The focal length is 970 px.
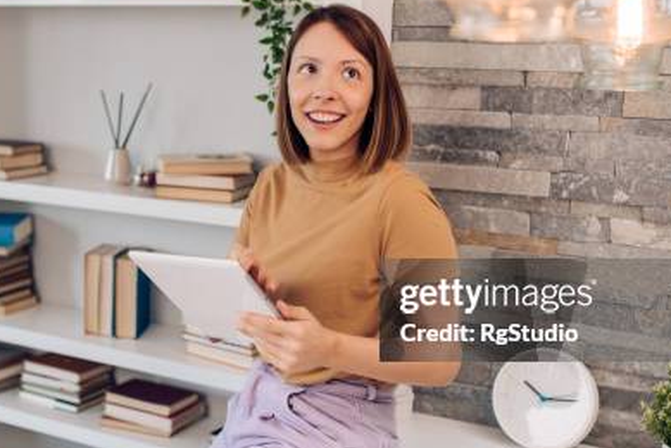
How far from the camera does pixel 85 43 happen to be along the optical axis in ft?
8.44

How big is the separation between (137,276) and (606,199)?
1.18m

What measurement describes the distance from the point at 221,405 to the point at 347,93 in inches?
45.8

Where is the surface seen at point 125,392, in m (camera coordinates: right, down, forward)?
(-0.54, 0.43, 2.46)

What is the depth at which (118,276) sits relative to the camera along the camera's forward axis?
2.46 meters

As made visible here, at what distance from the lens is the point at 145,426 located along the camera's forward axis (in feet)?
7.89

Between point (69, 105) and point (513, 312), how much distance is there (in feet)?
4.41

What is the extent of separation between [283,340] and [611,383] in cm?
75

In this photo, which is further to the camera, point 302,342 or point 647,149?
point 647,149

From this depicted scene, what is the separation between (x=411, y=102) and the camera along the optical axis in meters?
2.05

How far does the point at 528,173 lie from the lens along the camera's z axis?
76.8 inches

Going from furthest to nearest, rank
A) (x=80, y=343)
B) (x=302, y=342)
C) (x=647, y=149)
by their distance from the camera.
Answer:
(x=80, y=343) > (x=647, y=149) > (x=302, y=342)

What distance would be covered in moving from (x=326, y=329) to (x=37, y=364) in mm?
1295

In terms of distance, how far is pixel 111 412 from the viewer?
96.0 inches

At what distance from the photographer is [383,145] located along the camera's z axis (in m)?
1.67

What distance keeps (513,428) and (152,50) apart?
129cm

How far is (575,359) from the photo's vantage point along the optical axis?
1.94 metres

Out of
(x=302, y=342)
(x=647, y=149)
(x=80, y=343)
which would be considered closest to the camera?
(x=302, y=342)

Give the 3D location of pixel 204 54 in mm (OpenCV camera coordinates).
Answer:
(-328, -425, 2397)

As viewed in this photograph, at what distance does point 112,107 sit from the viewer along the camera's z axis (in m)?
2.56

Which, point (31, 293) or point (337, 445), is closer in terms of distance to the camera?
point (337, 445)

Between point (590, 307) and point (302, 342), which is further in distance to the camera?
point (590, 307)

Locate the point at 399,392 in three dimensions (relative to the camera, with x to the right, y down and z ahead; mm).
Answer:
(131, 348, 2026)
